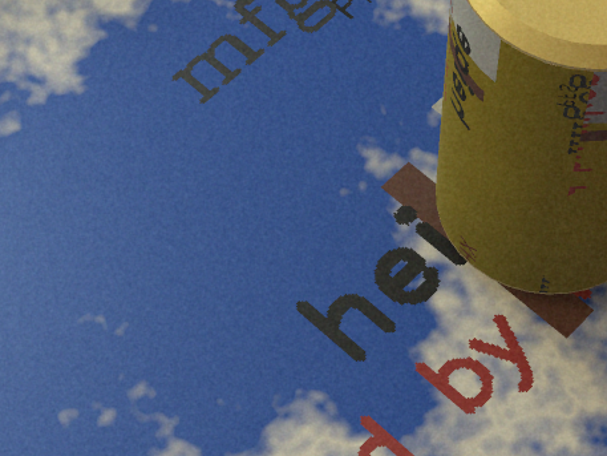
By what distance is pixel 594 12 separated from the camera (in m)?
0.41

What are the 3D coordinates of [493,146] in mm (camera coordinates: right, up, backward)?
(49, 21, -450)

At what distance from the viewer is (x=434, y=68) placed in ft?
1.80

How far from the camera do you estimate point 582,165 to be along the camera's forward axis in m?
0.44

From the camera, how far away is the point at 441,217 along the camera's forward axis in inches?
20.19

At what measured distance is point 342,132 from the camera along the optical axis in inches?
21.17

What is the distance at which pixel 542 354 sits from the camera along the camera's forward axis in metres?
0.50

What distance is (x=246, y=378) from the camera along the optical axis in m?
0.50

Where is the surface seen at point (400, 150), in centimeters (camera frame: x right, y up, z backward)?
(3.0, 2.3, -53.4)

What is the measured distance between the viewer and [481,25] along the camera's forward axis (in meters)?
0.41

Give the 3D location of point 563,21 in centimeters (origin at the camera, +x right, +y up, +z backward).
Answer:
(6.0, 4.8, -40.7)

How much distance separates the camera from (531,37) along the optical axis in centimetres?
40.6
